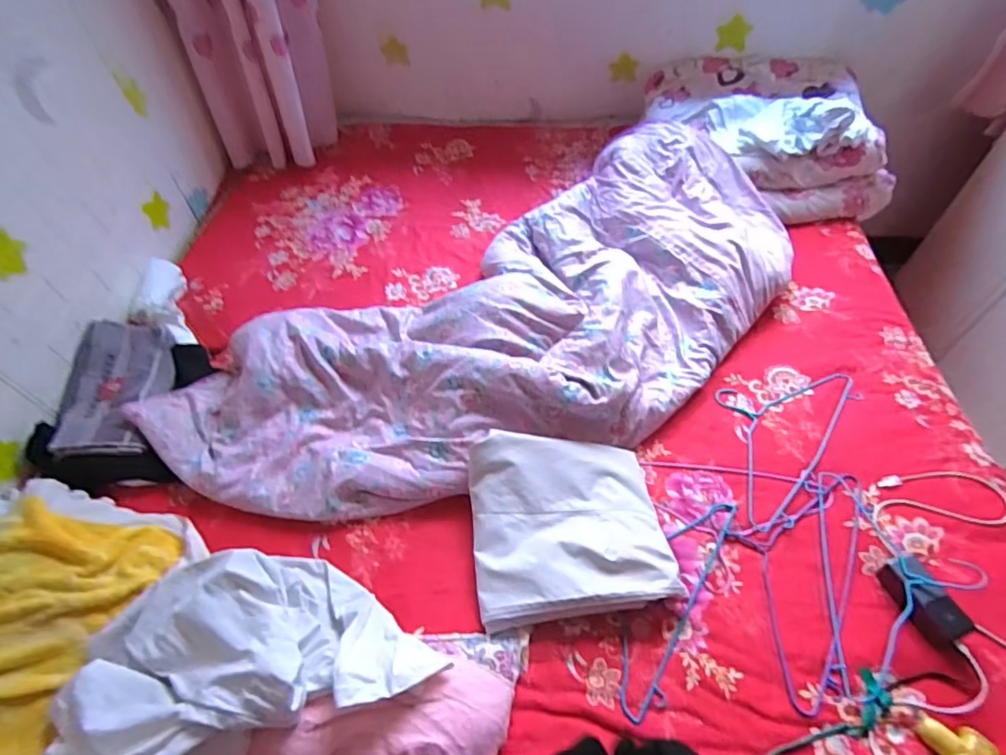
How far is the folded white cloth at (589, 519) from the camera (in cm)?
93.5
